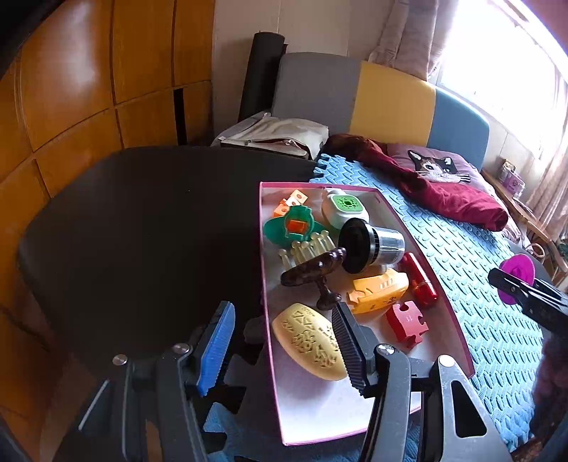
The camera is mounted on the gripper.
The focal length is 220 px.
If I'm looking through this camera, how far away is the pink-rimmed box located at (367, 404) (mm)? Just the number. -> 135
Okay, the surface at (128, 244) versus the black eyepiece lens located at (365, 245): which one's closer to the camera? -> black eyepiece lens located at (365, 245)
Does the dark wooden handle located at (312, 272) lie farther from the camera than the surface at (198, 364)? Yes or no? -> yes
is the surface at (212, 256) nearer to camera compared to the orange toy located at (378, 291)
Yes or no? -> no
